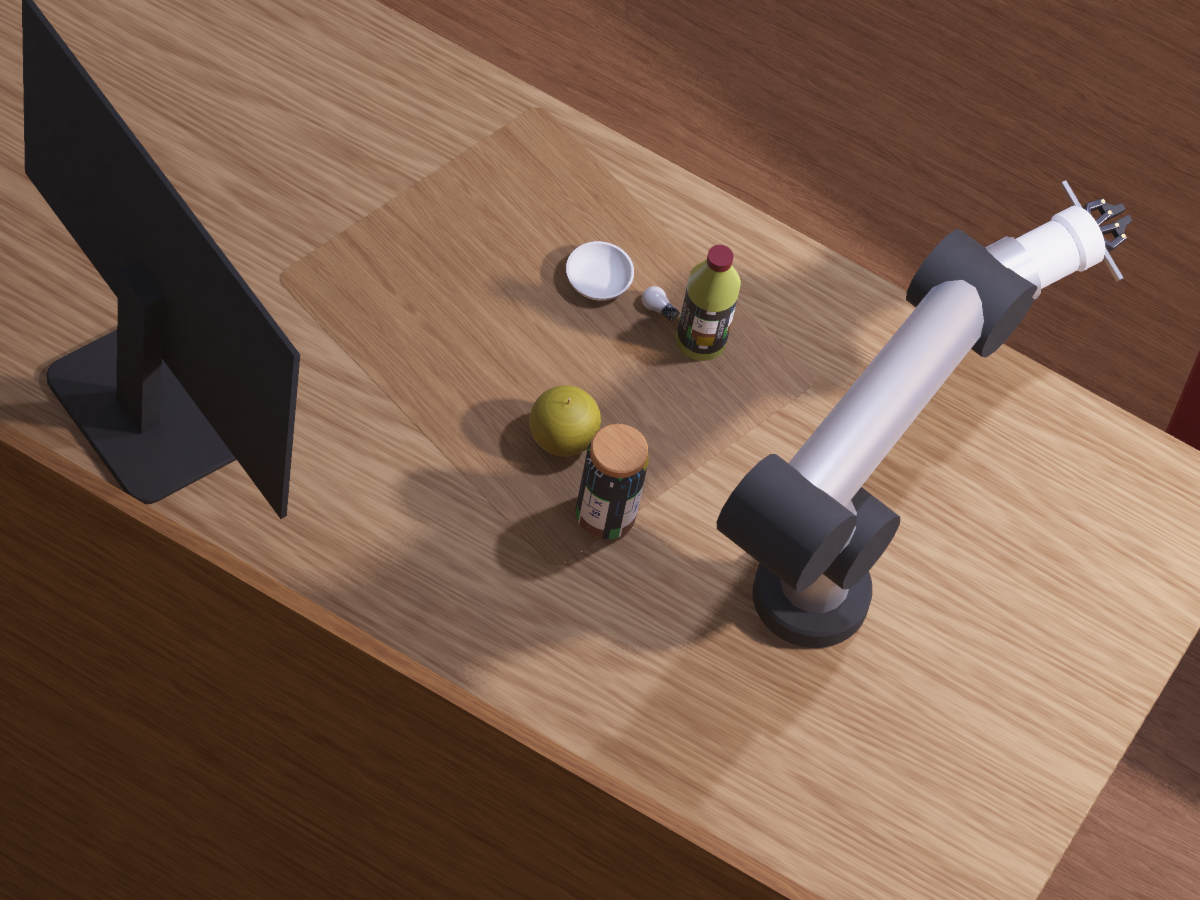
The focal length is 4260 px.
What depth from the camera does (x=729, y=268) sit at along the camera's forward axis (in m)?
4.919

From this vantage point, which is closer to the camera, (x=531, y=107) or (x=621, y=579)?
(x=621, y=579)

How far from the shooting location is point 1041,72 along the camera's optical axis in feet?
21.265

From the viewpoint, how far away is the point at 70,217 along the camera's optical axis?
190.68 inches

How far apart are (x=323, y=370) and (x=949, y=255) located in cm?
74.6

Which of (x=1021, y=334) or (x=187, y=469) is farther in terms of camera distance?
(x=1021, y=334)

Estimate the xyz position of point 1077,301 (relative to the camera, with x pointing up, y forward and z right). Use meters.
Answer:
(0.219, 6.269, 0.703)

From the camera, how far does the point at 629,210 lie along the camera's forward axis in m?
5.152

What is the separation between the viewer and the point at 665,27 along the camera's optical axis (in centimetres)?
645.1

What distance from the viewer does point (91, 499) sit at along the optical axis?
14.811 ft

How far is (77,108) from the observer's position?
4.642 metres

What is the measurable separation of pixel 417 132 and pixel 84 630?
31.52 inches

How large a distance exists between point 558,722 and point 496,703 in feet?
0.239

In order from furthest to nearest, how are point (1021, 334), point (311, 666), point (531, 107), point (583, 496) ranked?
point (1021, 334)
point (531, 107)
point (583, 496)
point (311, 666)

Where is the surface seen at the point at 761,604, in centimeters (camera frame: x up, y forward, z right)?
(-17.6, 485.4, 18.4)

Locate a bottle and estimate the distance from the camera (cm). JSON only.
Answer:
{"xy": [708, 306], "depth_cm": 495.1}

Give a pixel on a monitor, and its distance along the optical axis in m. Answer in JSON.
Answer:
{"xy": [175, 290], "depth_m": 4.647}

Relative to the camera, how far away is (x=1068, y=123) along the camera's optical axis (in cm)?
643.7

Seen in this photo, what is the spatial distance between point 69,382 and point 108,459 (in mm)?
113
